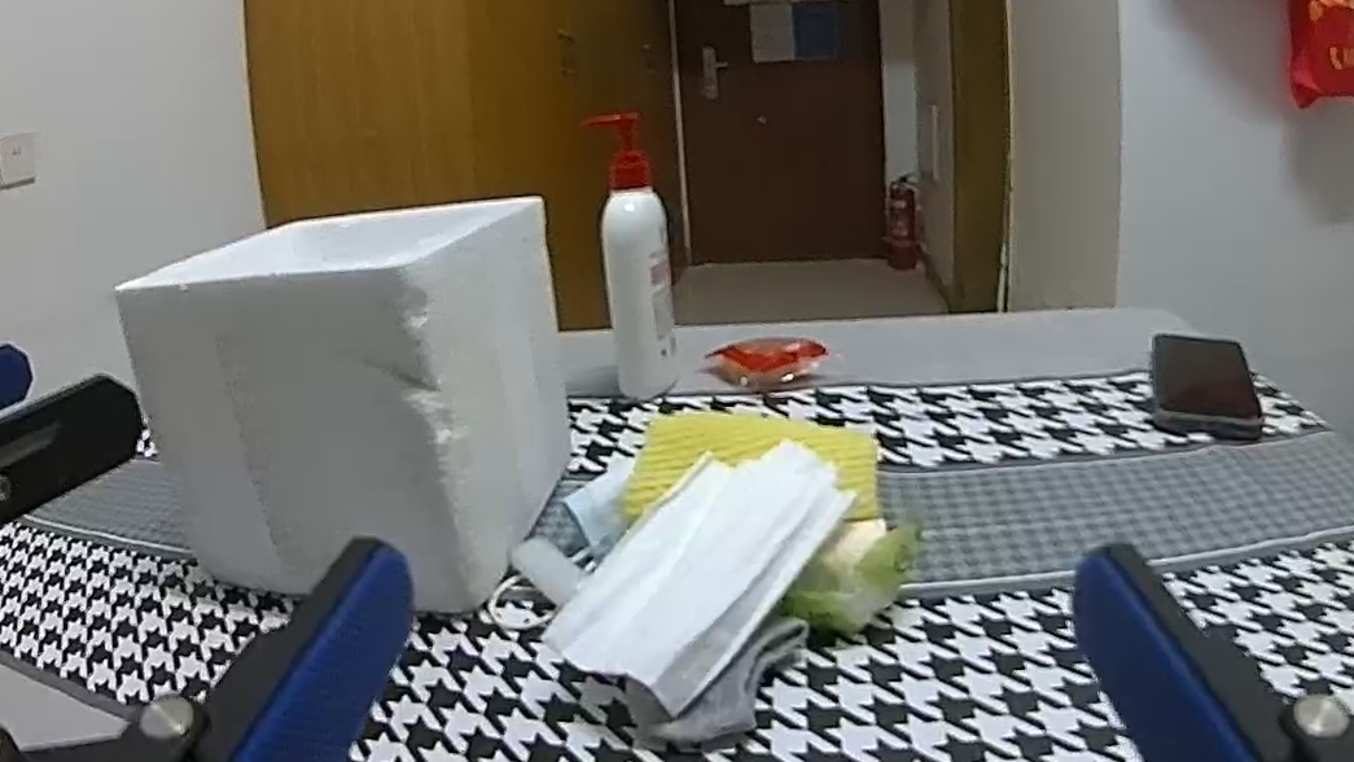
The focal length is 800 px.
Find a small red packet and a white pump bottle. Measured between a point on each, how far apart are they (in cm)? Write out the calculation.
Small red packet: pixel (766, 360), depth ≈ 55.9 cm
White pump bottle: pixel (636, 290), depth ≈ 53.6 cm
Difference across the image ≈ 10.1 cm
Depth difference = 55.9 - 53.6 = 2.3 cm
Distance = √(difference across the image² + depth difference²) = √(10.1² + 2.3²) = 10.4 cm
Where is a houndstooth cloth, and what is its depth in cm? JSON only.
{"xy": [868, 732], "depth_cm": 25.0}
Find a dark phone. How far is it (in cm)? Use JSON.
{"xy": [1205, 385], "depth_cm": 47.6}
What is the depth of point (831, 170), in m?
4.005
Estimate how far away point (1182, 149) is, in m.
1.315
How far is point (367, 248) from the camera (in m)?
0.455
